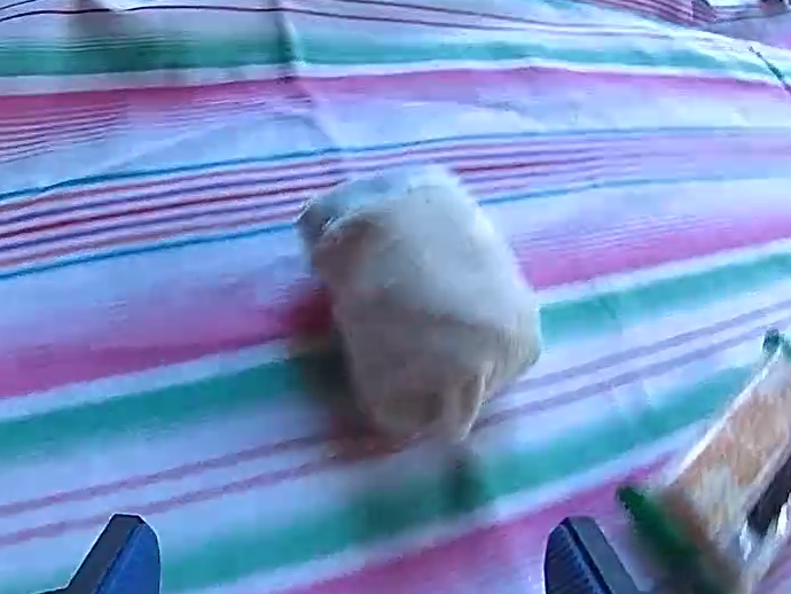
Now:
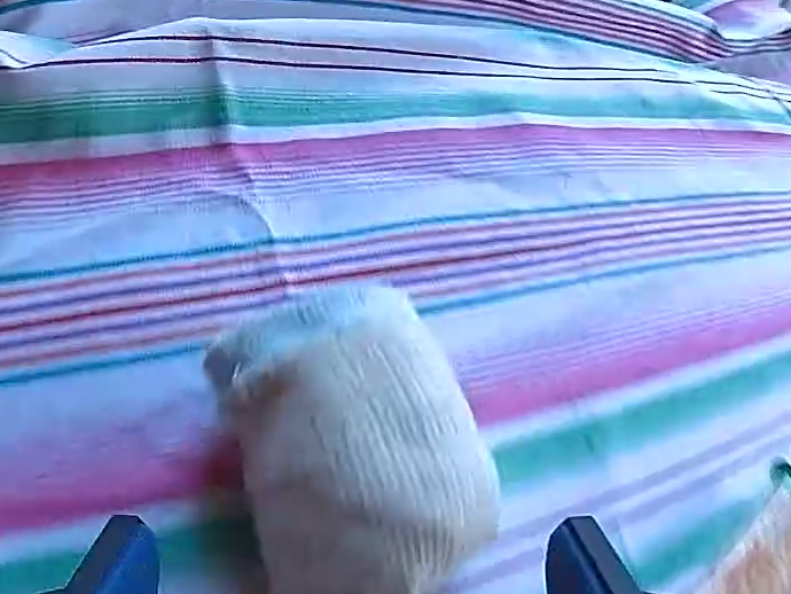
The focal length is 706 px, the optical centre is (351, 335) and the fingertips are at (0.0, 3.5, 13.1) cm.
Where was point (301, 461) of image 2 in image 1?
[386, 282]
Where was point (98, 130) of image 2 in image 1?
[186, 63]
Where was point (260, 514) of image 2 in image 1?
[348, 337]
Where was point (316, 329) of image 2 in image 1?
[390, 191]
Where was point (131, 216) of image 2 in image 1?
[218, 130]
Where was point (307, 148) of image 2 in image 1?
[359, 82]
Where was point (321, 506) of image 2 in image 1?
[404, 318]
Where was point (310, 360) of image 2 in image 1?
[388, 211]
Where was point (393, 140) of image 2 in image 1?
[429, 77]
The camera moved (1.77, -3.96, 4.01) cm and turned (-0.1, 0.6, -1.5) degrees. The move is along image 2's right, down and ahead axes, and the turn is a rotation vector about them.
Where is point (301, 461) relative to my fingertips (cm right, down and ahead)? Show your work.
Same point in image 1: (386, 282)
Lens distortion: small
Corrected for the turn = (386, 282) rotated by (0.1, -0.6, 1.5) degrees = (380, 282)
Shift in y = 282 - 461 = -179 px
Pixels from centre = 282 - 335 = -53 px
Depth = (focal length · move down - pixels from centre · move ahead) / shift = (706 · (-3.96) - (-53) · 4.01) / (-179) = (-2795.76 - (-212.53)) / (-179) = -2583.23 / (-179) = 14.4 cm
Right of the camera = (x - centre x) · depth / focal length = (301 - 351) · 14.4 / 706 = -1.0 cm
Down from the camera = (y - centre y) · depth / focal length = (461 - 335) · 14.4 / 706 = 2.6 cm
From the fingertips = (right, down, depth) - fingertips = (-1.0, 2.6, 14.4) - (0.0, 3.5, 13.1) = (-1.0, -0.9, 1.3) cm
Between the fingers? no
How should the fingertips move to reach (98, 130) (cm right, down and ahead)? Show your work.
Same point in image 1: (186, 63)
Lens distortion: too large to triangulate
Depth ≈ 20.4 cm
Right of the camera ≈ -7.9 cm
Down from the camera ≈ -6.4 cm
From the fingertips = (right, down, depth) - fingertips = (-7.9, -6.4, 20.4) - (0.0, 3.5, 13.1) = (-7.9, -9.9, 7.3) cm
Between the fingers? no
